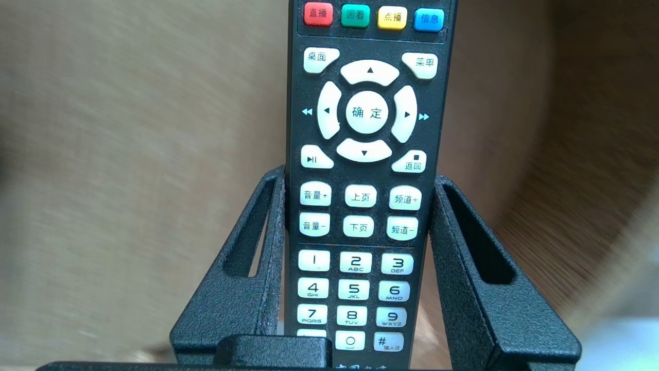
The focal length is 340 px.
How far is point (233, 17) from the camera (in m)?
0.149
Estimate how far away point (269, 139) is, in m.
0.165
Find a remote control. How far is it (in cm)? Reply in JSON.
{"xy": [369, 45], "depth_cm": 10.3}
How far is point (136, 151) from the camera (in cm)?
16.6
